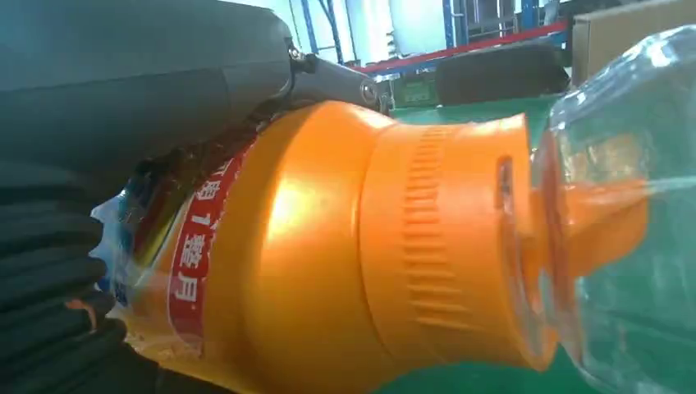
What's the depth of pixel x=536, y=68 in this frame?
712 millimetres.

